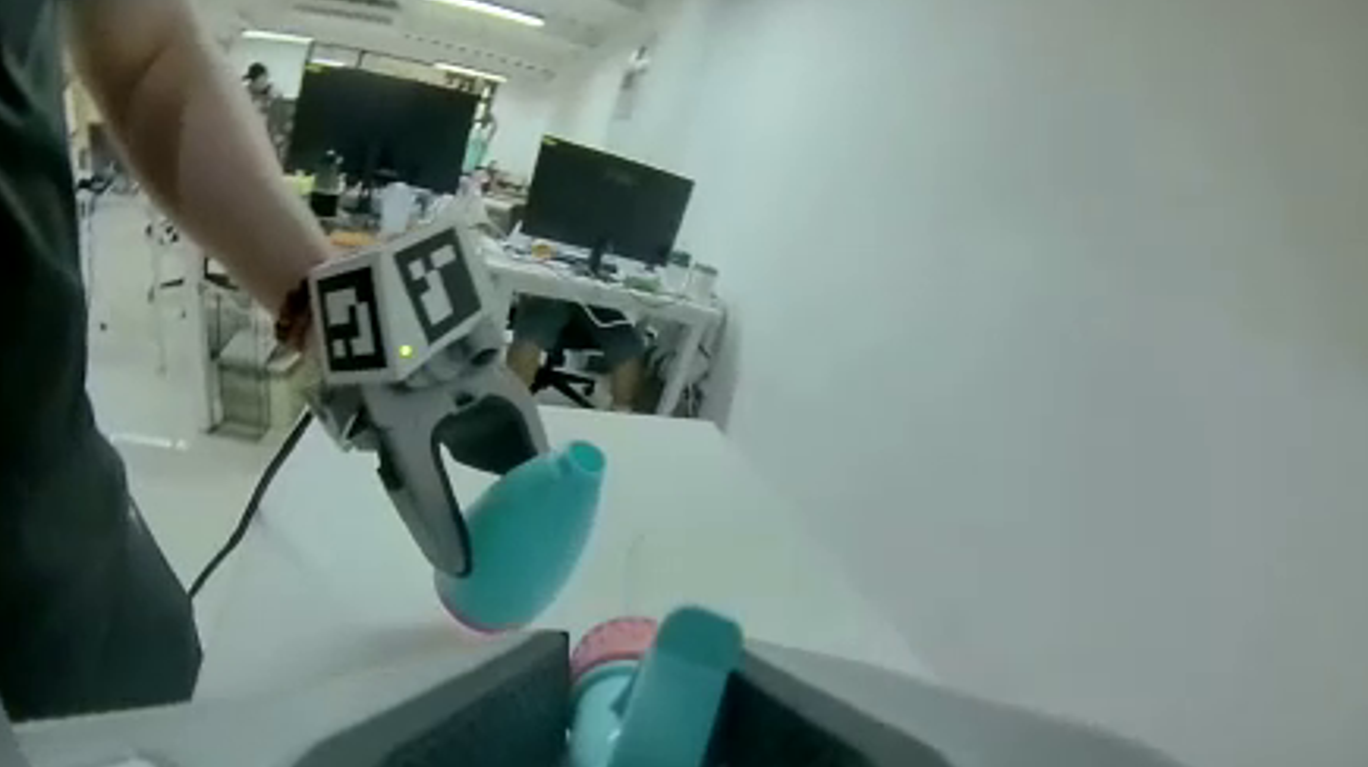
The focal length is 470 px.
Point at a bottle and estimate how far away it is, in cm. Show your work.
Position in the image: (520, 526)
Opposite edges: (470, 507), (581, 560)
Span in pixels = sqrt((581 - 470)^2 + (560 - 507)^2) = 123 px
Physical span ≈ 7.2 cm
Distance from the camera = focal length * physical span / span in pixels = 470 * 7.2 / 123 = 27.5 cm
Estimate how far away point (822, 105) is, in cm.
150.7
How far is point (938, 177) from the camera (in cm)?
109.7
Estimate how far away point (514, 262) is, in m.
1.566
